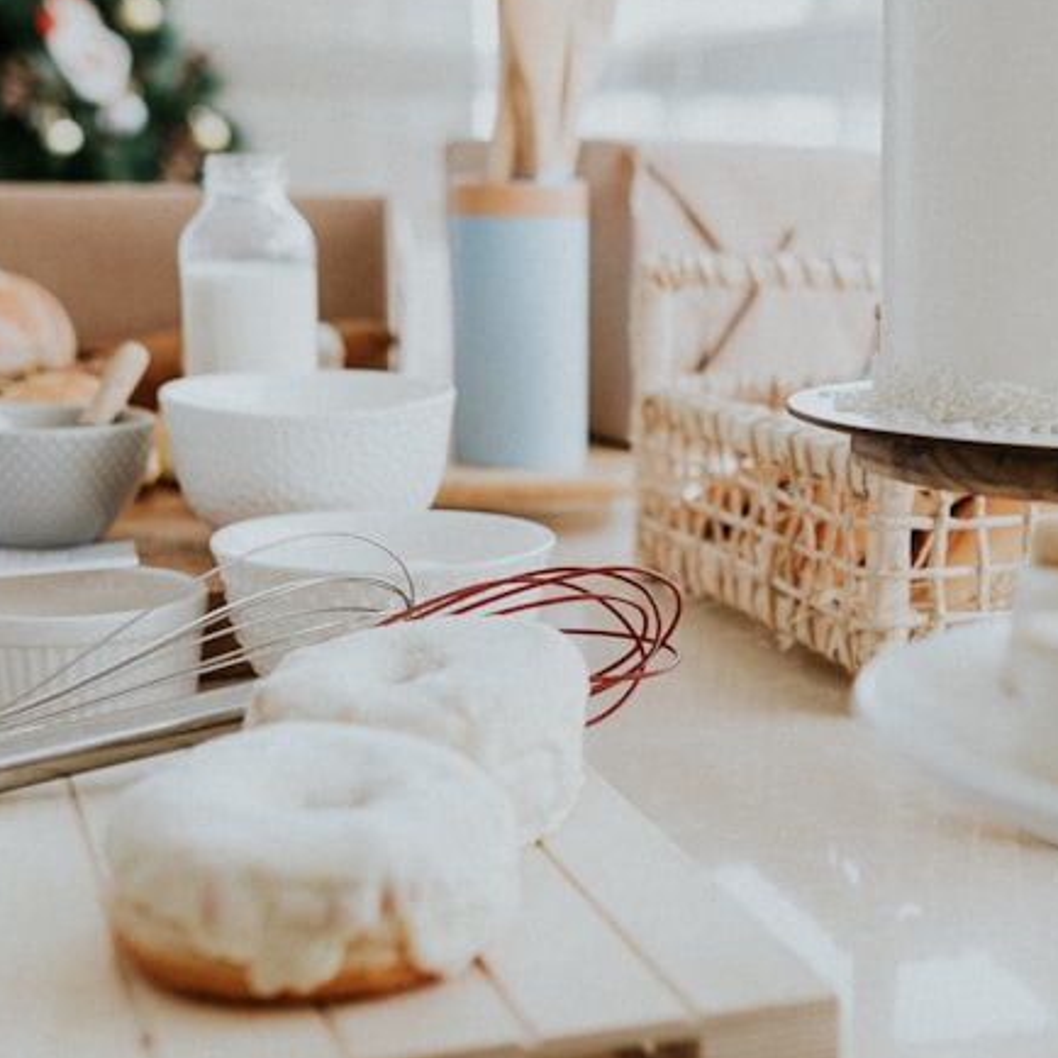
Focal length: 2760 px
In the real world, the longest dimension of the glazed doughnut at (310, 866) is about 9.4 cm.
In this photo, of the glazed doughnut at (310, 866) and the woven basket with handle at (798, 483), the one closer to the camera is the glazed doughnut.
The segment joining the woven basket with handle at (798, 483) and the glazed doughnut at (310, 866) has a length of 39.3 cm.
